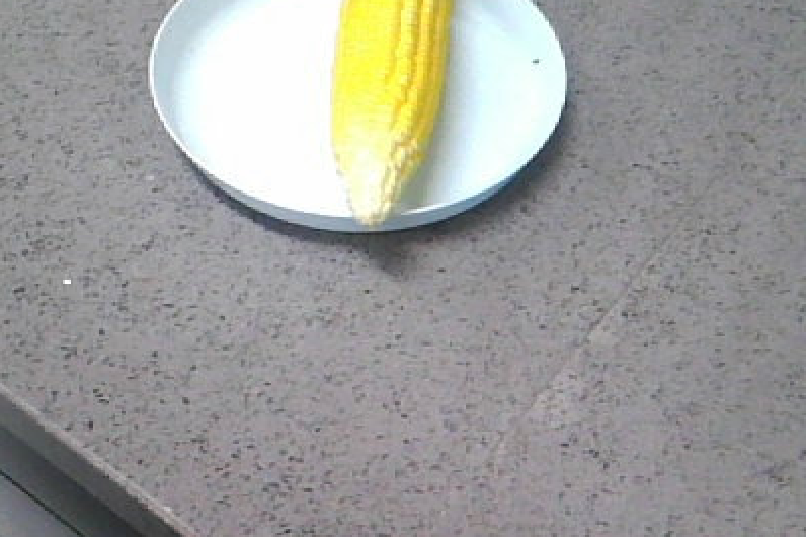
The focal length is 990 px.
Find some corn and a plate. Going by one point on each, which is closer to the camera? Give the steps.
Corn: pixel (393, 33), depth: about 40.7 cm
Plate: pixel (239, 61), depth: about 46.5 cm
Comparison: 40.7 < 46.5
Closer to the camera: corn
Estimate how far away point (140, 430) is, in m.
0.361
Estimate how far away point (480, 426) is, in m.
0.366
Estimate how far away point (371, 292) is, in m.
0.399
